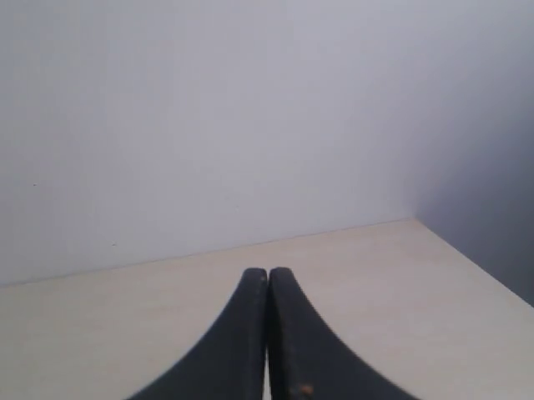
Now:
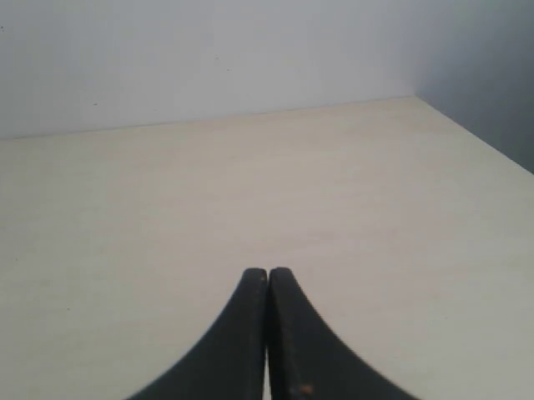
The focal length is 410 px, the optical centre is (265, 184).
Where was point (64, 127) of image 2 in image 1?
[88, 268]
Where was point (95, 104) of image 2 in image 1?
[117, 245]
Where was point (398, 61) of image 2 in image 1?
[396, 189]
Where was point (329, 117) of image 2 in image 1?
[336, 243]
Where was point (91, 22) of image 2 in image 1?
[117, 178]
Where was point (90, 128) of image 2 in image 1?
[112, 267]
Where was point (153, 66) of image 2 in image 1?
[172, 209]
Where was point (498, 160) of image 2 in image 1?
[502, 291]
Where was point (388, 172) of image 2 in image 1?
[397, 308]
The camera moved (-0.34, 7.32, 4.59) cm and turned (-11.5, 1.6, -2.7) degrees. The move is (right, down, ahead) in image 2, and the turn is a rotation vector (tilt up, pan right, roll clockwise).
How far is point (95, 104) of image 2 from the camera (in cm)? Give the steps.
Same point in image 1: (117, 245)
Lens distortion: small
With the camera's turn undone = (117, 245) rotated by (11.5, -1.6, 2.7) degrees = (104, 155)
Disparity in y = 155 - 104 = 51 px
Pixels from centre = 155 - 184 = -29 px
Depth = (focal length * move down - pixels from centre * move ahead) / disparity = (410 * 7.32 - (-29) * 4.59) / 51 = (3001.2 - (-133.11)) / 51 = 3134.31 / 51 = 61.5 cm
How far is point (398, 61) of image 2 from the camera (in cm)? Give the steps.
Same point in image 1: (396, 189)
Lens distortion: small
With the camera's turn undone = (396, 189) rotated by (11.5, -1.6, 2.7) degrees = (387, 112)
Disparity in y = 112 - 61 = 51 px
Pixels from centre = 112 - 184 = -72 px
Depth = (focal length * move down - pixels from centre * move ahead) / disparity = (410 * 7.32 - (-72) * 4.59) / 51 = (3001.2 - (-330.48)) / 51 = 3331.68 / 51 = 65.3 cm
